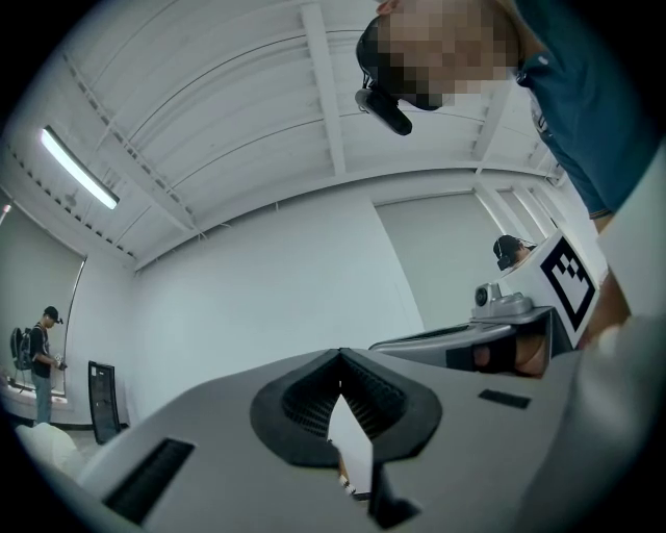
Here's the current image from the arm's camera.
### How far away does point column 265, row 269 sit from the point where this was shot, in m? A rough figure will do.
1.17

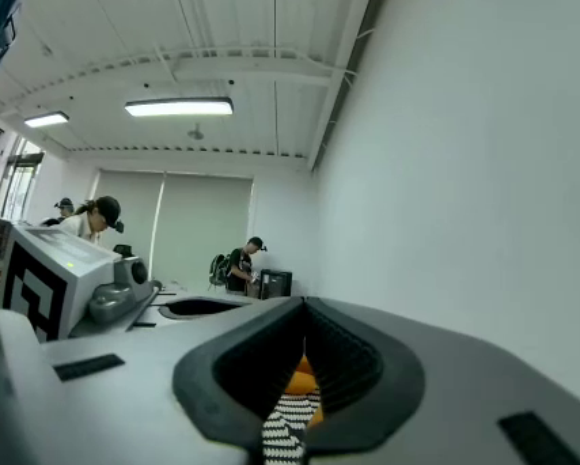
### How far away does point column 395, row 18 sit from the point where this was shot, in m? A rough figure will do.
0.54

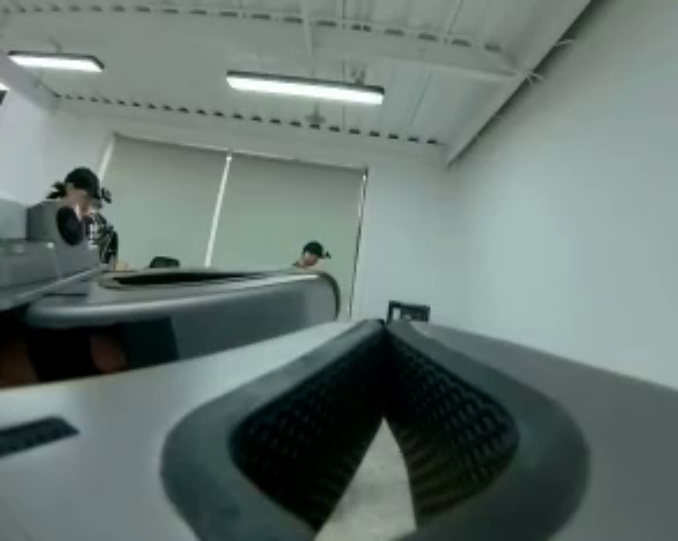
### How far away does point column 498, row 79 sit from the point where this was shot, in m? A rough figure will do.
1.74

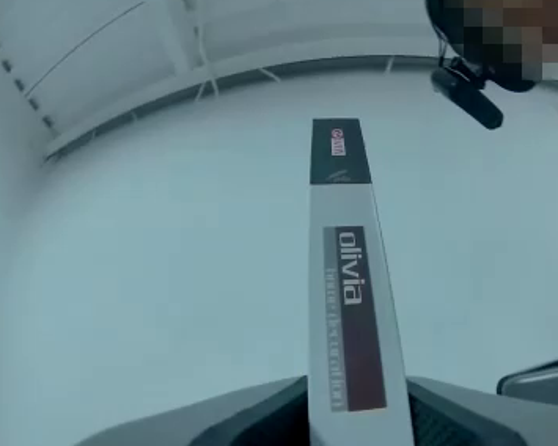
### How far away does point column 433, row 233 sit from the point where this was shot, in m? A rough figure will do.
0.52

